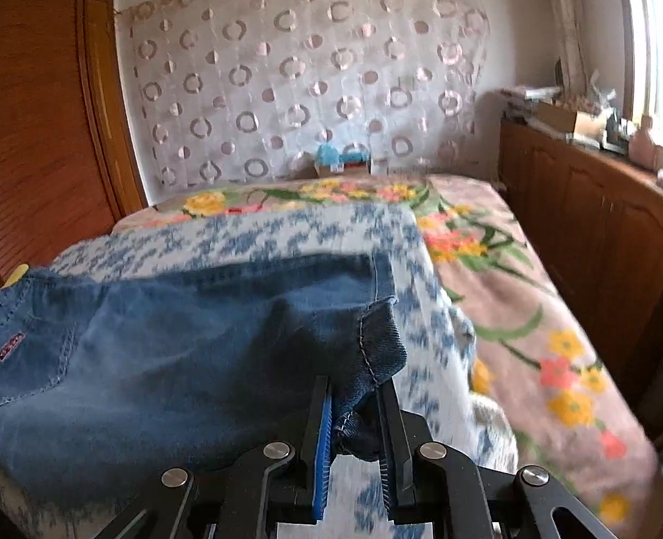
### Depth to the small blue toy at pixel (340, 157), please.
197.1 cm

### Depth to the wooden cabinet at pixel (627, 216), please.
86.9 cm

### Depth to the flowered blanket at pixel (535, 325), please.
57.0 cm

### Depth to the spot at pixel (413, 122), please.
191.3 cm

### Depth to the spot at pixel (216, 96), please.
187.0 cm

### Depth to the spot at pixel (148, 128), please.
195.6 cm

